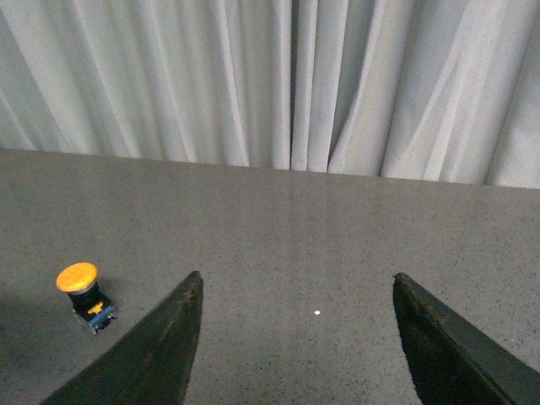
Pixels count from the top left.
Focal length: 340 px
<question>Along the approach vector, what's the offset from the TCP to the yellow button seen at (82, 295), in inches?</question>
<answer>6.5 inches forward.</answer>
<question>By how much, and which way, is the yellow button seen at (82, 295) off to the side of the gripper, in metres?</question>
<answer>0.195 metres left, more or less.</answer>
